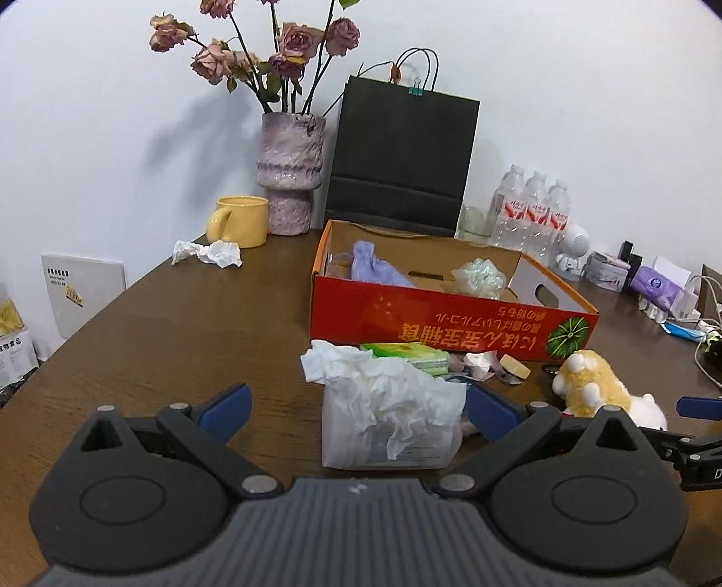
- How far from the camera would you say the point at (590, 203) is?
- 71.1 centimetres
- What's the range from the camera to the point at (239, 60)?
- 48.1 centimetres
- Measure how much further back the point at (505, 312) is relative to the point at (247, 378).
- 4.7 centimetres
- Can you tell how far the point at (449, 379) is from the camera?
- 27.6 centimetres
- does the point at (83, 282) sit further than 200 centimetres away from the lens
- No
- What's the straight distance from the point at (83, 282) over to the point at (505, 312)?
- 112.7 centimetres
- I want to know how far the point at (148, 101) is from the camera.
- 60.7 centimetres
